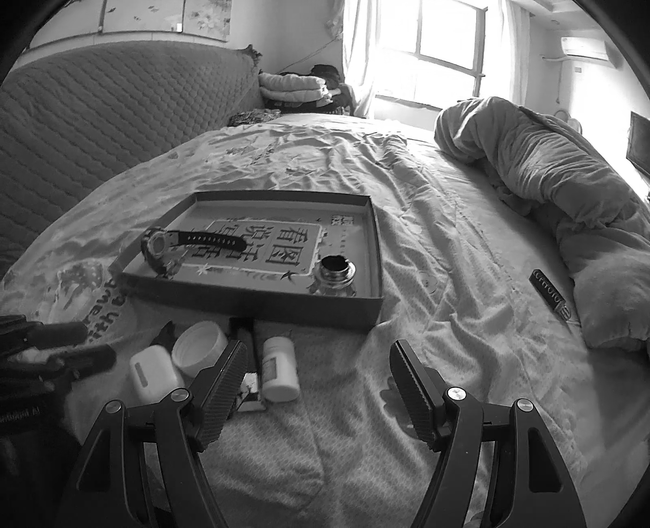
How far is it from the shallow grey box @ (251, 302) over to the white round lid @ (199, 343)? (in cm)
roughly 5.7 centimeters
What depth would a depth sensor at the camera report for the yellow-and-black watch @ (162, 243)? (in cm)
roughly 27.6 centimeters
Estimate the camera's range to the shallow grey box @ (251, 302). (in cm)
roughly 20.9 centimeters
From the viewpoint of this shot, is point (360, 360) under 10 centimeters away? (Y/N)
N
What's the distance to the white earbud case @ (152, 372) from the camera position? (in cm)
roughly 15.9 centimeters
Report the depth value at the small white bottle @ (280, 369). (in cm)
roughly 16.9 centimeters
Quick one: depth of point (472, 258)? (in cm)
roughly 30.2 centimeters
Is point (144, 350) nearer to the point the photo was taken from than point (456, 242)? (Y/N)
Y
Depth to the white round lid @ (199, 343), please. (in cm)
roughly 18.2 centimeters
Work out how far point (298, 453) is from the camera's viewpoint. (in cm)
roughly 13.7 centimeters
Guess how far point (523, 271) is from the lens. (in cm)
roughly 30.9 centimeters
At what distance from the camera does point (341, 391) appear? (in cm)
roughly 17.1 centimeters
